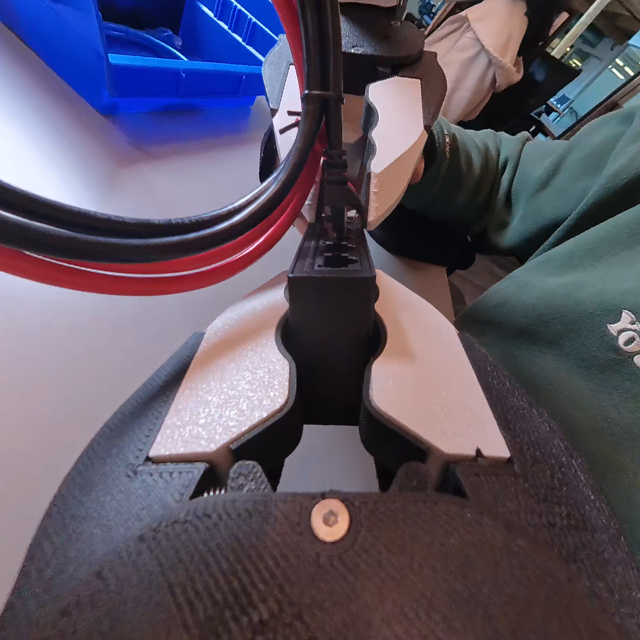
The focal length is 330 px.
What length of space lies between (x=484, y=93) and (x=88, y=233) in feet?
3.781

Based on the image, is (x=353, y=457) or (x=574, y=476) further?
(x=353, y=457)

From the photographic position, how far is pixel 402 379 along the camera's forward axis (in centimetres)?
7.9

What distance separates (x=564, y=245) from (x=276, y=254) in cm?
25.5

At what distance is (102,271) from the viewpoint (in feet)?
0.286

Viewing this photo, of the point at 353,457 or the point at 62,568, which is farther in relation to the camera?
the point at 353,457

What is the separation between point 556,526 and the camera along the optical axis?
0.054 metres

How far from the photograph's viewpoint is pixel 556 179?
0.322 meters

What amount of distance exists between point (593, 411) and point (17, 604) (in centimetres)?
25.7

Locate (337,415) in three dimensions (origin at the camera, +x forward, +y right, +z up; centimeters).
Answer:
(10.3, 0.6, -2.9)

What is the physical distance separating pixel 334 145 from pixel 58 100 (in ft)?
0.947

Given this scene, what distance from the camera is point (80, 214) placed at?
7.6cm

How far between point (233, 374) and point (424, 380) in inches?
1.84

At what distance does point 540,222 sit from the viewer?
0.333m

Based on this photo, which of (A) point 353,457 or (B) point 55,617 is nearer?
(B) point 55,617

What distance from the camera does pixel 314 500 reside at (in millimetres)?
54

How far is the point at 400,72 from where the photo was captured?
0.160 meters

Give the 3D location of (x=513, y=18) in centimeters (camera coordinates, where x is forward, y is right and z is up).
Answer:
(80.4, 52.5, 82.1)

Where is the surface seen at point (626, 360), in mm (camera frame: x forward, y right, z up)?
(193, 187, -24)

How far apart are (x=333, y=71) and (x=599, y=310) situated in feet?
0.794

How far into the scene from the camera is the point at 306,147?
0.095m
